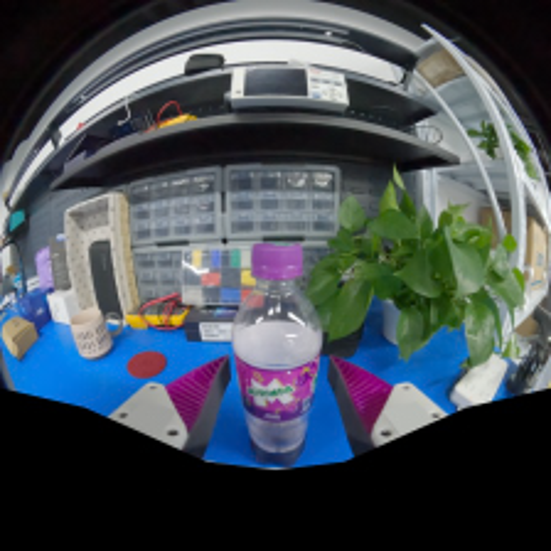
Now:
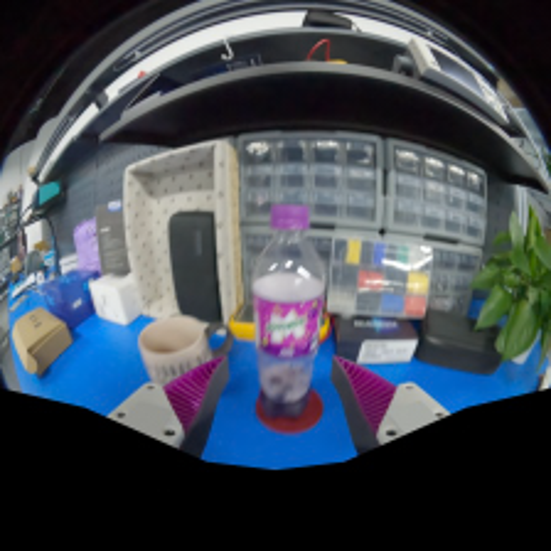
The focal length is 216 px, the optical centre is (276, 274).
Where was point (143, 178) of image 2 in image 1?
[76, 217]
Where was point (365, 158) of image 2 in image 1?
[207, 186]
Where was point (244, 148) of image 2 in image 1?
[132, 192]
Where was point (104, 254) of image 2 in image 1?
[55, 274]
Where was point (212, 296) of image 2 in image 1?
[114, 298]
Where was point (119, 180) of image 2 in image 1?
[66, 213]
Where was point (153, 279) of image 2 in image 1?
[86, 291]
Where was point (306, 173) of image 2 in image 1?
[168, 205]
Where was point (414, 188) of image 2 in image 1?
[249, 200]
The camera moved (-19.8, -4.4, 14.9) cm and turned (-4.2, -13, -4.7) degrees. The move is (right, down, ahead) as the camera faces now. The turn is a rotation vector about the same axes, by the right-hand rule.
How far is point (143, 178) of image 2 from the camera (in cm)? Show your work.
Match in image 1: (76, 217)
Lens distortion: too large to triangulate
Depth ≈ 37.9 cm
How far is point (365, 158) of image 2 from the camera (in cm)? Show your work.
Match in image 1: (207, 186)
Lens distortion: too large to triangulate
Depth ≈ 31.9 cm
